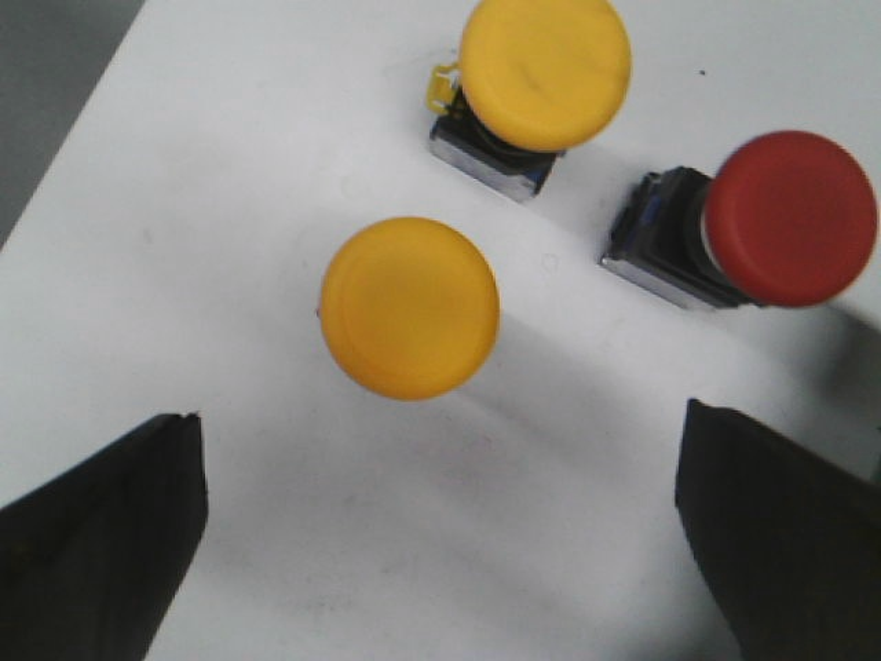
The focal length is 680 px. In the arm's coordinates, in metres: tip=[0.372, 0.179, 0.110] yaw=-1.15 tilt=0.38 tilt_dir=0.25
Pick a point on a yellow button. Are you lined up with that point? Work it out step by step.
Yellow button: at (408, 292)
Going straight down, the gripper lands at: (410, 409)
Offset right in the picture ≈ -0.005 m
Offset up in the picture ≈ 0.035 m
Picture right, in the arm's axes = (cos(yaw), sin(yaw)) = (cos(-1.15), sin(-1.15)) = (0.408, -0.913)
Picture up, in the arm's axes = (-sin(yaw), cos(yaw)) = (0.913, 0.408)
Move = offset right × picture right + offset up × picture up = -0.005 × (0.408, -0.913) + 0.035 × (0.913, 0.408) = (0.030, 0.019) m
Goal = tip + move = (0.372, 0.179) + (0.030, 0.019) = (0.402, 0.198) m
Distance to move = √(0.030² + 0.019²) = 0.036 m
Lined up (within 0.02 m)? 0.036 ≥ 0.02, so no
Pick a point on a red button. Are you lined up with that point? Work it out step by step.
Red button: at (790, 212)
Going straight down, the gripper lands at: (410, 409)
Offset right in the picture ≈ 0.077 m
Offset up in the picture ≈ 0.055 m
Picture right, in the arm's axes = (cos(yaw), sin(yaw)) = (cos(-1.15), sin(-1.15)) = (0.408, -0.913)
Picture up, in the arm's axes = (-sin(yaw), cos(yaw)) = (0.913, 0.408)
Move = offset right × picture right + offset up × picture up = 0.077 × (0.408, -0.913) + 0.055 × (0.913, 0.408) = (0.082, -0.048) m
Goal = tip + move = (0.372, 0.179) + (0.082, -0.048) = (0.454, 0.131) m
Distance to move = √(0.082² + (-0.048)²) = 0.095 m
Lined up (within 0.02 m)? 0.095 ≥ 0.02, so no
